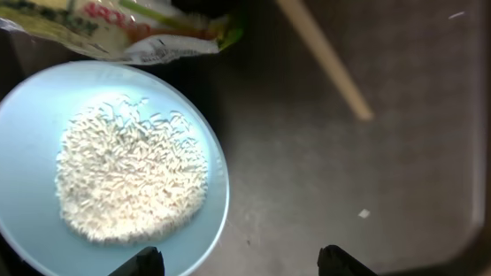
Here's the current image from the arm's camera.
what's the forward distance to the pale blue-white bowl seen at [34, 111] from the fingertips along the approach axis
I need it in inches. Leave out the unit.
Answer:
2.8
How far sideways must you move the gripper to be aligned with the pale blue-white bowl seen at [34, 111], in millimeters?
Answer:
104 to the left
